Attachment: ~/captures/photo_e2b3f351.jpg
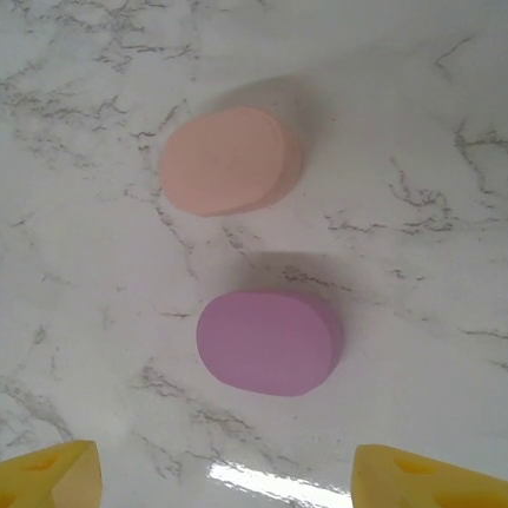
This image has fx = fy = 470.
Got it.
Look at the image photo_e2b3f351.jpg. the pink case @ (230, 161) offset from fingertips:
0.1 centimetres to the right, 3.7 centimetres up, 11.8 centimetres forward
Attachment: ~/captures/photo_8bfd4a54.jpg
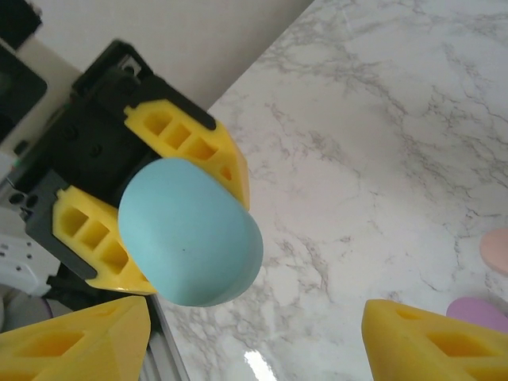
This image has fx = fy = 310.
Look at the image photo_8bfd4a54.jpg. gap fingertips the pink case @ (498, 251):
29.2 centimetres
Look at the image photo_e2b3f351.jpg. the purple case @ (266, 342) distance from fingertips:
9.1 centimetres
